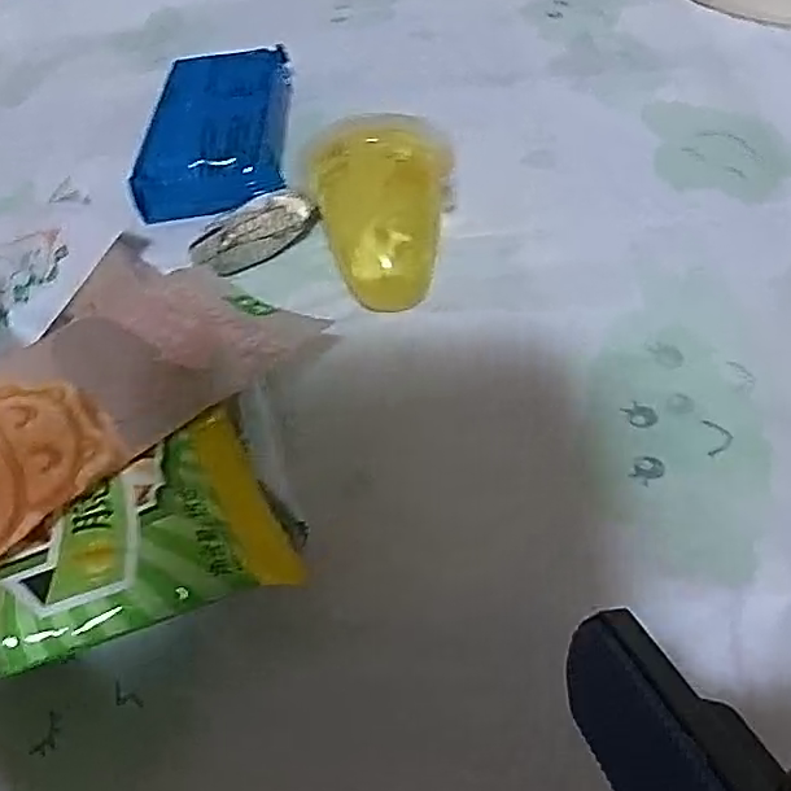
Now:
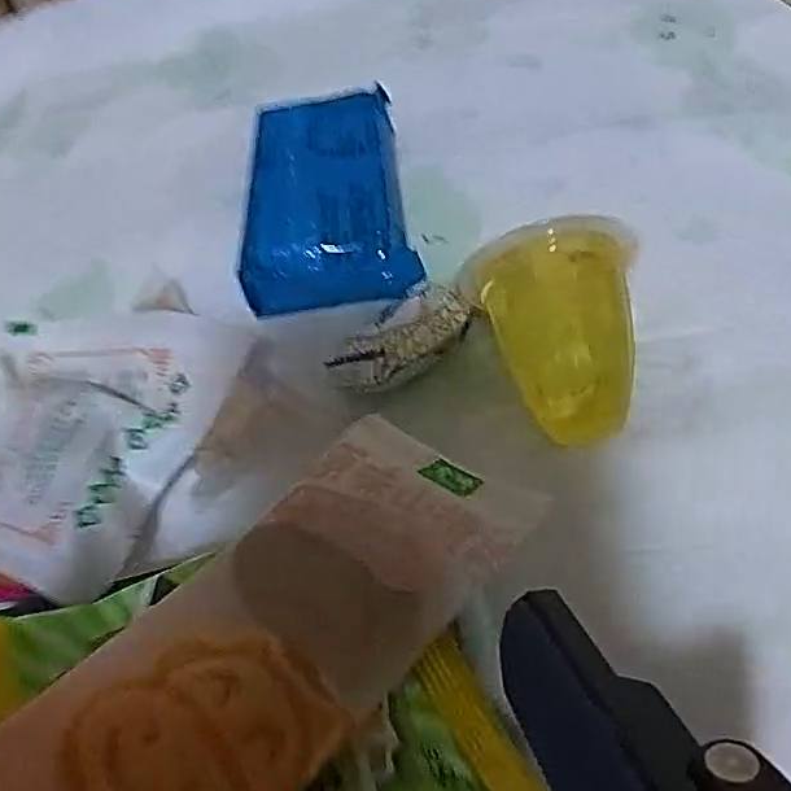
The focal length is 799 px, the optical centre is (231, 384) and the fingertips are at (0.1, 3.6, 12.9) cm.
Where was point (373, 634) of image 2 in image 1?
[150, 392]
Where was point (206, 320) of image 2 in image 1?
[96, 211]
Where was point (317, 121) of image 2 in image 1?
[219, 69]
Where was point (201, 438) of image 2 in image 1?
[72, 295]
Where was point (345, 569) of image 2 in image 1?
[137, 347]
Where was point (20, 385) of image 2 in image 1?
out of view
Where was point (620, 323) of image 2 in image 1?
[428, 212]
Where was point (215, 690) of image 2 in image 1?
[17, 418]
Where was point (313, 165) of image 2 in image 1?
[207, 101]
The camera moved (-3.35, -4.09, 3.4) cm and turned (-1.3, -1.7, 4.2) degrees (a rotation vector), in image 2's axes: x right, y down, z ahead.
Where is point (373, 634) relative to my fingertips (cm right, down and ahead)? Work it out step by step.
In image 1: (150, 392)
Lens distortion: small
Without the rotation = (150, 392) rotated by (1.3, 1.7, -4.2) degrees = (174, 379)
Parallax in y = 379 - 634 = -255 px
Pixels from centre = 379 - 384 = -5 px
Depth = (focal length · move down - pixels from centre · move ahead) / parallax = (799 · (-4.09) - (-5) · 3.4) / (-255) = (-3267.91 - (-17)) / (-255) = -3250.91 / (-255) = 12.7 cm
Right of the camera ≈ 2.4 cm
Down from the camera ≈ 4.2 cm
Offset = (right, down, depth) - fingertips = (2.4, 4.2, 12.7) - (0.1, 3.6, 12.9) = (2.3, 0.6, -0.2) cm
Would closing now pinch that exact spot? maybe
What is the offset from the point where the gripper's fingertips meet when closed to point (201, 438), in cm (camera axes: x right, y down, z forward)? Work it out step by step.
In image 1: (72, 295)
Lens distortion: small
Without the rotation = (72, 295) rotated by (1.3, 1.7, -4.2) degrees = (89, 288)
Parallax in y = 288 - 438 = -150 px
Pixels from centre = 288 - 384 = -96 px
Depth = (focal length · move down - pixels from centre · move ahead) / parallax = (799 · (-4.09) - (-96) · 3.4) / (-150) = (-3267.91 - (-326.4)) / (-150) = -2941.51 / (-150) = 19.6 cm
Right of the camera = (x - centre x) · depth / focal length = (201 - 231) · 19.6 / 799 = -0.7 cm
Down from the camera = (y - centre y) · depth / focal length = (438 - 384) · 19.6 / 799 = 1.3 cm
Offset = (right, down, depth) - fingertips = (-0.7, 1.3, 19.6) - (0.1, 3.6, 12.9) = (-0.8, -2.3, 6.7) cm
Would closing now pinch that exact spot? no
